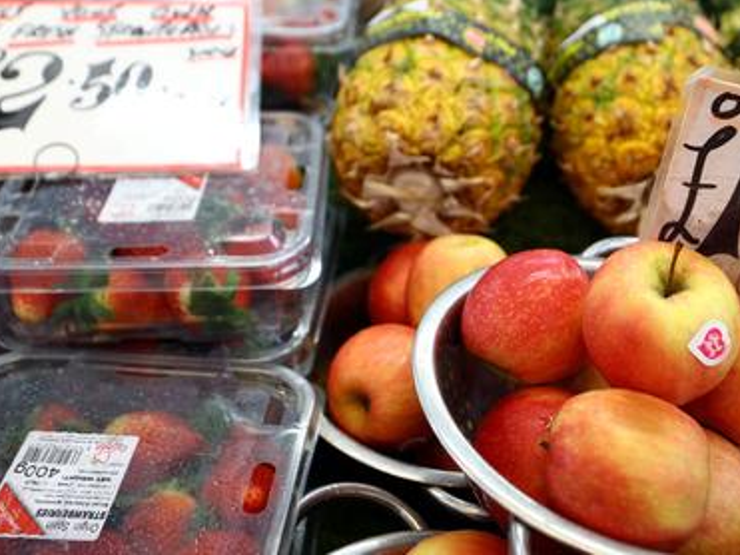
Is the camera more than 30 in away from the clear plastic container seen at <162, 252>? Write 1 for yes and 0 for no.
0
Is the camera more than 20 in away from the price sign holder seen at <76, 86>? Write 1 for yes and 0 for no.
1
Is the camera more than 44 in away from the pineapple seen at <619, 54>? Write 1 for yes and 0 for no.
0
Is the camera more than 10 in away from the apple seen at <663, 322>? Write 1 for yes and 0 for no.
1
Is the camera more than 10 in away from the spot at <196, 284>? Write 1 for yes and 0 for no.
1
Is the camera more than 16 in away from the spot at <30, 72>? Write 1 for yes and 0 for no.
1
